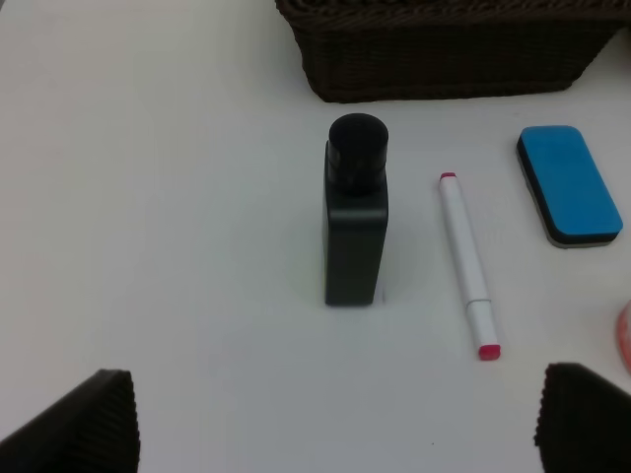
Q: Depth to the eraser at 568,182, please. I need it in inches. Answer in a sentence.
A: Relative to the camera, the eraser at 568,182 sits at a depth of 18.2 inches.
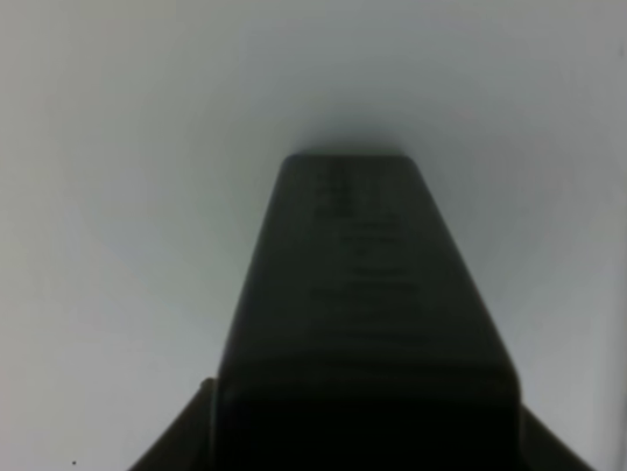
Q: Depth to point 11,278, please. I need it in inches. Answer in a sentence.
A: Relative to the camera, point 11,278 sits at a depth of 7.3 inches.
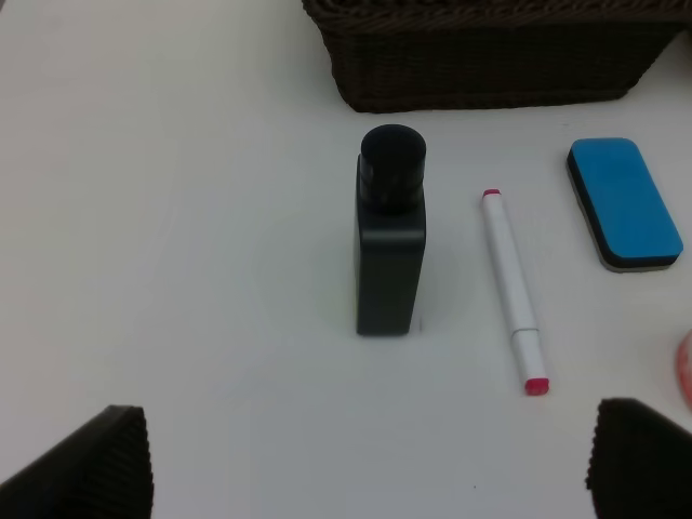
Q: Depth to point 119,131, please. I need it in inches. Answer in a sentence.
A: Relative to the camera, point 119,131 sits at a depth of 20.2 inches.
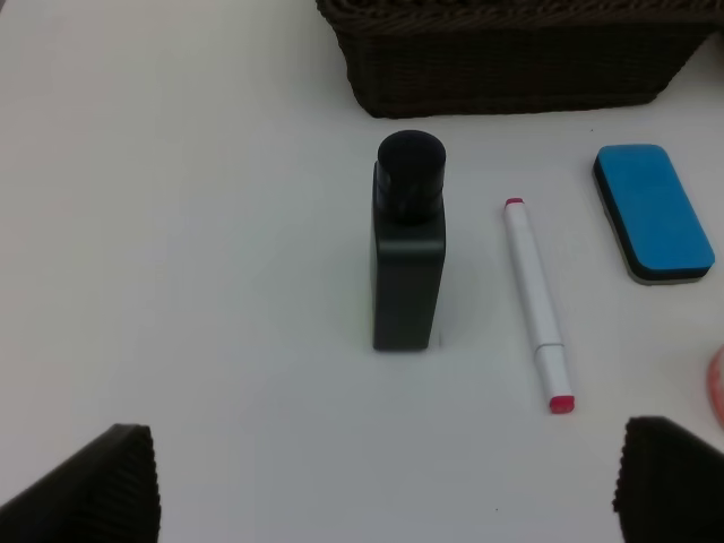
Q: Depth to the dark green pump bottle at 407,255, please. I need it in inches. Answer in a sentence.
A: Relative to the camera, the dark green pump bottle at 407,255 sits at a depth of 13.1 inches.
